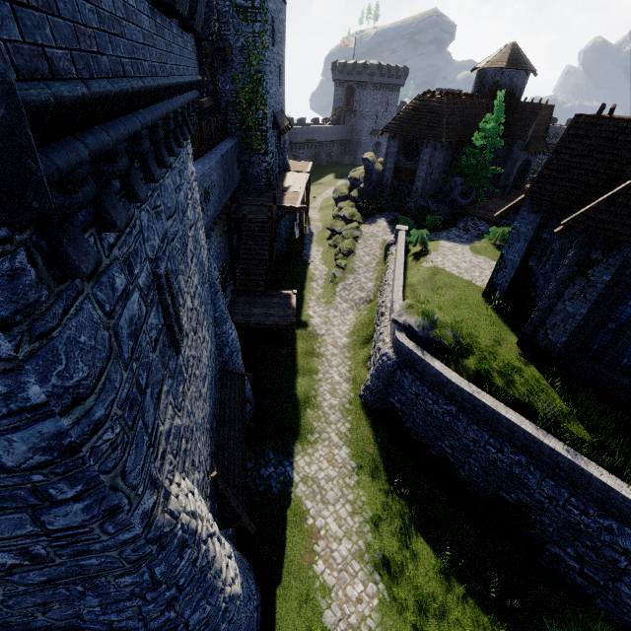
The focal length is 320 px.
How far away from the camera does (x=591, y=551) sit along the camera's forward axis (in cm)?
1045

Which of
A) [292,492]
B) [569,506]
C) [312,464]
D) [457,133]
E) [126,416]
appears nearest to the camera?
[126,416]

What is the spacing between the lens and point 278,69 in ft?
88.7

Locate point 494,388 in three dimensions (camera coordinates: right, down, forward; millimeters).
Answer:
(7529, 3090, 13273)

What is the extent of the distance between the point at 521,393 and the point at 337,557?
31.7 ft

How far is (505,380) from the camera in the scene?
524 inches

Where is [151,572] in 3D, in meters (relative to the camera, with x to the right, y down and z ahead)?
(-2.52, 3.94, 4.84)

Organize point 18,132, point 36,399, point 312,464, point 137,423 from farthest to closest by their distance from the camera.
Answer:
point 312,464, point 137,423, point 36,399, point 18,132

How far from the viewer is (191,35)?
7.90 m

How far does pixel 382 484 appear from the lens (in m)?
14.3

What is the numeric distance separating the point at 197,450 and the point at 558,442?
1197 centimetres

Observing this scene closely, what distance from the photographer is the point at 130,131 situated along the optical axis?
10.7ft

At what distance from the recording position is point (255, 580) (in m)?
11.4

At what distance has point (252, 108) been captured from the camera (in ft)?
78.9

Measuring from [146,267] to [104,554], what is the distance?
387 centimetres

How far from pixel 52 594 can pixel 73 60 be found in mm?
6498

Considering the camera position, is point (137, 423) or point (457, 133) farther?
point (457, 133)

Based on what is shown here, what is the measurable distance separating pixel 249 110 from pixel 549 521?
29.5 m

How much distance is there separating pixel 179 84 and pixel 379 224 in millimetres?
28833

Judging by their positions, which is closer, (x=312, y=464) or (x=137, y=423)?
(x=137, y=423)

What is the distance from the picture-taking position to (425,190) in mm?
31500

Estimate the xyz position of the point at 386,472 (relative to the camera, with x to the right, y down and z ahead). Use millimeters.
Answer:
(3310, 7282, 14609)

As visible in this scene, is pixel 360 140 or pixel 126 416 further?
pixel 360 140
